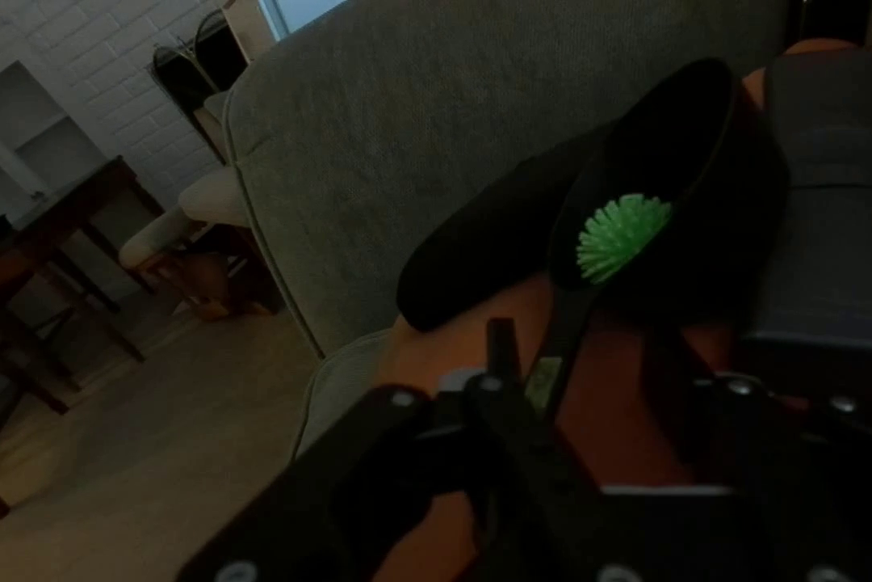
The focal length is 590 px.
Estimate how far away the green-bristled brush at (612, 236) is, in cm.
19.9
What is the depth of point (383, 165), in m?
0.52
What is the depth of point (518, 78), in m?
0.47
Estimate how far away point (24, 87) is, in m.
2.37
